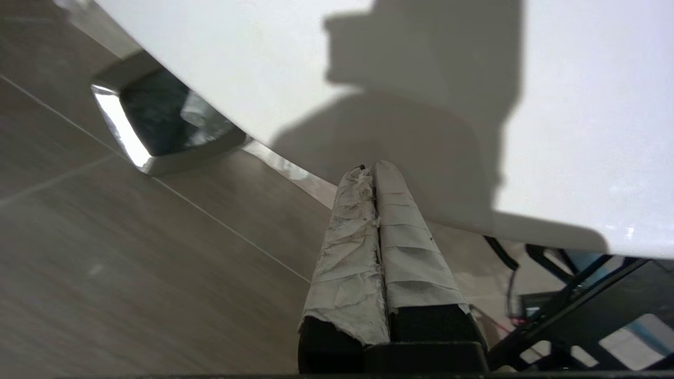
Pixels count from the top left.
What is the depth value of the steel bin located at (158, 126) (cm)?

Roughly 60 centimeters.

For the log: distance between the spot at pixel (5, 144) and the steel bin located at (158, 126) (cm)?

Roughly 20 centimeters.

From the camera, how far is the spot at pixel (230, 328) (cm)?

Roughly 48 centimeters.

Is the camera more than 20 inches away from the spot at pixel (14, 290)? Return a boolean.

False

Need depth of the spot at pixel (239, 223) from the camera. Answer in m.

Roughly 0.65 meters.

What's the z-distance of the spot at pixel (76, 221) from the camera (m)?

Roughly 0.45 meters.

